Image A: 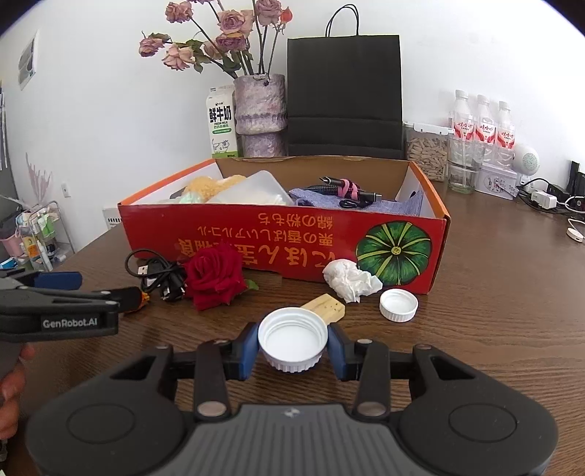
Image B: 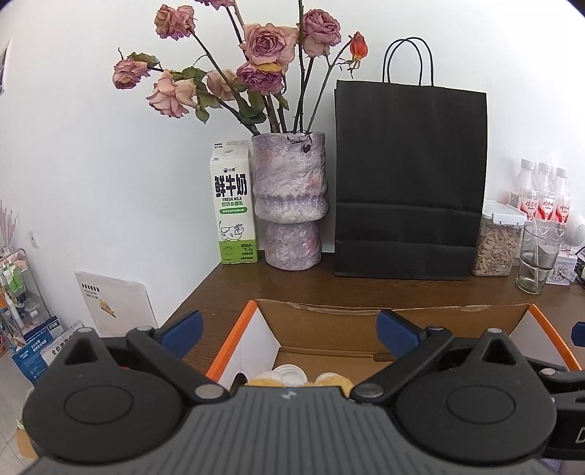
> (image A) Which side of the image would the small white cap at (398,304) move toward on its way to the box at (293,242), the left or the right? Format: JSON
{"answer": "left"}
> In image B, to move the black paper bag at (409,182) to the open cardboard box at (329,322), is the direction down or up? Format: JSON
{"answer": "down"}
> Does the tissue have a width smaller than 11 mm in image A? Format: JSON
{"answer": false}
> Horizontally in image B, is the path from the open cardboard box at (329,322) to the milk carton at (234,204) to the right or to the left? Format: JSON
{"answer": "left"}
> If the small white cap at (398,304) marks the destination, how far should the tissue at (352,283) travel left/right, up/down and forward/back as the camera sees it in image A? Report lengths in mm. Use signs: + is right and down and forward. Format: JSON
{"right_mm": 38, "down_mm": 17, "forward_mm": -4}
